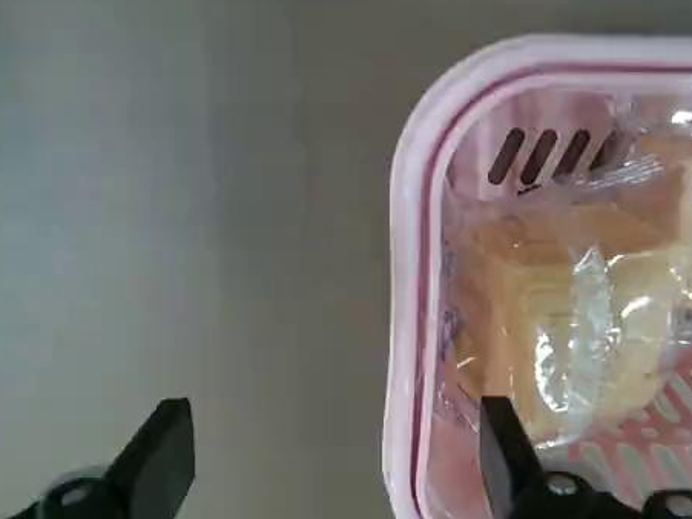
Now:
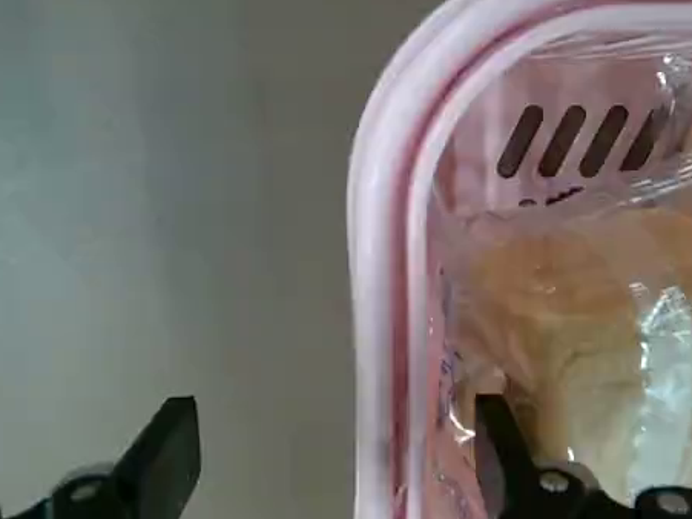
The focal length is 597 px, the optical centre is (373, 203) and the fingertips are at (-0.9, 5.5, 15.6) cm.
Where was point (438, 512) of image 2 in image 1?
[441, 415]
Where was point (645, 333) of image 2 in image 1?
[576, 277]
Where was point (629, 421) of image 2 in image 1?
[566, 340]
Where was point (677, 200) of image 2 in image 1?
[609, 193]
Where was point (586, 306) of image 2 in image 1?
[543, 262]
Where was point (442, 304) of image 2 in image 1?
[446, 267]
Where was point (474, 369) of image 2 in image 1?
[468, 314]
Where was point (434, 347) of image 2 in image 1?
[442, 302]
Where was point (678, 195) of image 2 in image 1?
[610, 190]
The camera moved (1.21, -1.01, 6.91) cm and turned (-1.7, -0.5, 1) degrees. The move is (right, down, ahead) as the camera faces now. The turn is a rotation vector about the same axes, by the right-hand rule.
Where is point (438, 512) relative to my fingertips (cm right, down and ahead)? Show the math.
Match in image 1: (441, 415)
Lens distortion: small
Corrected for the turn = (441, 415) rotated by (1.7, 0.5, -1) degrees = (449, 394)
Shift in y = 394 - 512 = -118 px
Pixels from centre = 394 - 203 = 191 px
Depth = (focal length * move down - pixels from centre * move ahead) / shift = (597 * (-1.01) - 191 * 6.91) / (-118) = (-602.97 - 1319.81) / (-118) = -1922.78 / (-118) = 16.3 cm
Right of the camera = (x - centre x) * depth / focal length = (438 - 373) * 16.3 / 597 = 1.8 cm
Down from the camera = (y - centre y) * depth / focal length = (512 - 203) * 16.3 / 597 = 8.4 cm
Offset = (right, down, depth) - fingertips = (1.8, 8.4, 16.3) - (-0.9, 5.5, 15.6) = (2.7, 2.9, 0.7) cm
Is that point where the fingertips would close? no
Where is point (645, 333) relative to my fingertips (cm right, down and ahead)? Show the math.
Match in image 1: (576, 277)
Lens distortion: small
Corrected for the turn = (576, 277) rotated by (1.7, 0.5, -1) degrees = (582, 256)
Shift in y = 256 - 333 = -77 px
Pixels from centre = 256 - 203 = 53 px
Depth = (focal length * move down - pixels from centre * move ahead) / shift = (597 * (-1.01) - 53 * 6.91) / (-77) = (-602.97 - 366.23) / (-77) = -969.2 / (-77) = 12.6 cm
Right of the camera = (x - centre x) * depth / focal length = (645 - 373) * 12.6 / 597 = 5.7 cm
Down from the camera = (y - centre y) * depth / focal length = (333 - 203) * 12.6 / 597 = 2.7 cm
Offset = (right, down, depth) - fingertips = (5.7, 2.7, 12.6) - (-0.9, 5.5, 15.6) = (6.6, -2.8, -3.0) cm
Is that point where the fingertips would close? no
